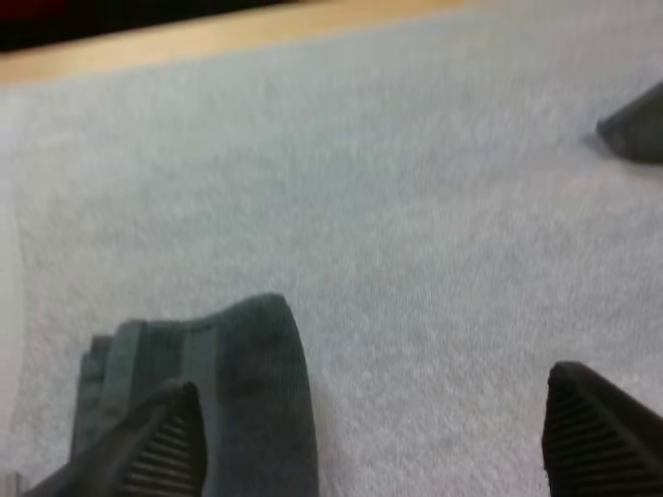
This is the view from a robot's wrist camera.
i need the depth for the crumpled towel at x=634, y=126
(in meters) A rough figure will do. 0.51 meters
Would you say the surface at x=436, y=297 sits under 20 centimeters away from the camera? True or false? false
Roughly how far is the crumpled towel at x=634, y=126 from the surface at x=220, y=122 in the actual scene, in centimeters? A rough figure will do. 35 centimeters
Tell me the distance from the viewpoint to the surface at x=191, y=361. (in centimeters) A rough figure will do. 41 centimeters
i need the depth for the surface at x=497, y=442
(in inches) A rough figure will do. 16 inches
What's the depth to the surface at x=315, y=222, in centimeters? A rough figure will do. 51 centimeters
